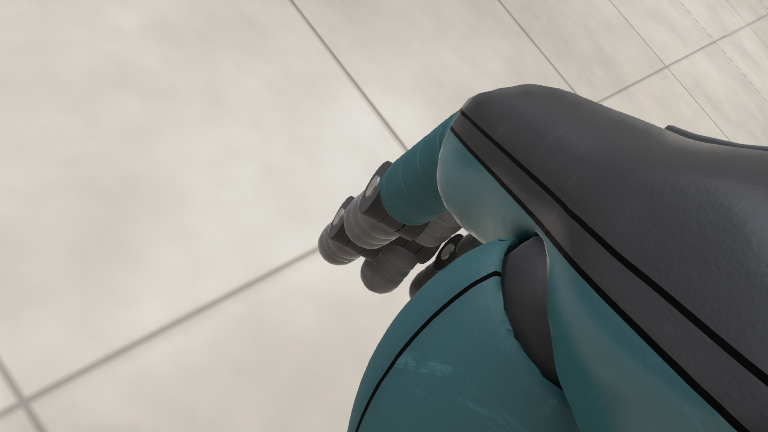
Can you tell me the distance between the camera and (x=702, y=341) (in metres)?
0.062

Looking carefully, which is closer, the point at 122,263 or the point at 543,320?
the point at 543,320

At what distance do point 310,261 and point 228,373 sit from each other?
87mm

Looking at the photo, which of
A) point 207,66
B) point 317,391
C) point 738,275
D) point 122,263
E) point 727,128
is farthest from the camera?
point 727,128

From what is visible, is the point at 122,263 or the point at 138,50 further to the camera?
the point at 138,50

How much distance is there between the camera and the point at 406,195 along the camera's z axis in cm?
16.5

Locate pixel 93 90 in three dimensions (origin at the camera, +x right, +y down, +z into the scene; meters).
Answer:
(-0.151, -0.065, 0.365)

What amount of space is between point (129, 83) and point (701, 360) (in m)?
0.371

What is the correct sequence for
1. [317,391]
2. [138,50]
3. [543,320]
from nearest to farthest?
[543,320] → [317,391] → [138,50]

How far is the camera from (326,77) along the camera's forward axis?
0.488 m

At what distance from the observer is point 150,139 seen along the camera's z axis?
36.8 centimetres

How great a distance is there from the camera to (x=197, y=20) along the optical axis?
1.452ft

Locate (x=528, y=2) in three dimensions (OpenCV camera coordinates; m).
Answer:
(0.162, -0.240, 0.785)

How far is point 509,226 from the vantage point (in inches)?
4.02

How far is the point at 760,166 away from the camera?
73 mm

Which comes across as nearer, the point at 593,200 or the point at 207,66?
the point at 593,200

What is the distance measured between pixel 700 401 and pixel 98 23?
15.79 inches

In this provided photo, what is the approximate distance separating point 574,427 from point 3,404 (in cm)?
24.1

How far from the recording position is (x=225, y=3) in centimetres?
46.8

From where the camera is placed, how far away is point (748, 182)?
0.228 ft

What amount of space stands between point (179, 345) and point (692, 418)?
0.282 meters

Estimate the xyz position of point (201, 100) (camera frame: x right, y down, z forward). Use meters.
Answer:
(-0.106, -0.067, 0.406)

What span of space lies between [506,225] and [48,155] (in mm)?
287
